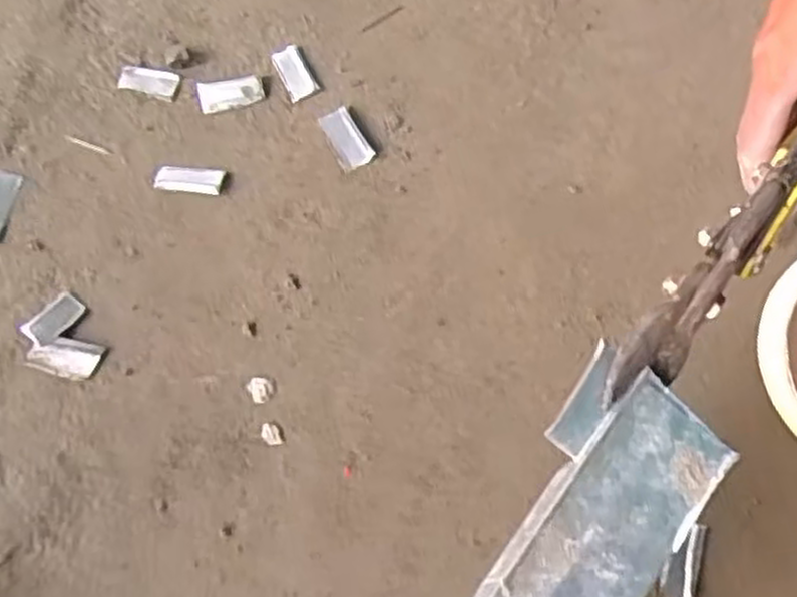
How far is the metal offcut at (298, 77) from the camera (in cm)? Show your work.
Edges: (282, 49), (307, 98)
Physical size ≈ 3.8 cm
Apparent size = √((307 − 282)² + (98 − 49)²) = 55 px
Focal length ≈ 780 px
Distance = focal length × physical size / apparent size = 780 × 3.8 / 55 = 53.9 cm
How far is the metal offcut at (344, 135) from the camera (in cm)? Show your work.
Edges: (331, 112), (363, 167)
Physical size ≈ 4.2 cm
Apparent size = √((363 − 331)² + (167 − 112)²) = 64 px
Distance = focal length × physical size / apparent size = 780 × 4.2 / 64 = 51.2 cm
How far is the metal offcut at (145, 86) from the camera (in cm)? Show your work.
Edges: (119, 76), (180, 89)
Physical size ≈ 4.3 cm
Apparent size = √((180 − 119)² + (89 − 76)²) = 62 px
Distance = focal length × physical size / apparent size = 780 × 4.3 / 62 = 54.1 cm
